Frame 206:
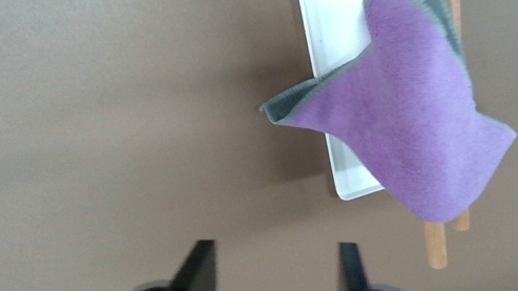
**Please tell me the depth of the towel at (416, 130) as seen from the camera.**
261 mm

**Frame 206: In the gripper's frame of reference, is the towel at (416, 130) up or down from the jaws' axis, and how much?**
Up by 49 mm

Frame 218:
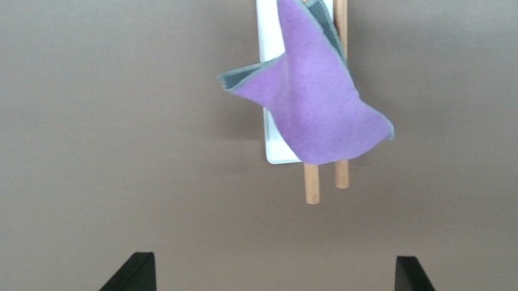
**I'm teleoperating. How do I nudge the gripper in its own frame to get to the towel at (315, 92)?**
Right by 22 mm, then up by 72 mm, then forward by 236 mm

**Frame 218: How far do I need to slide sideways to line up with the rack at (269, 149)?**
Left by 34 mm

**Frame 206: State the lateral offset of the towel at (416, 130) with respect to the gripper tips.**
Right by 83 mm

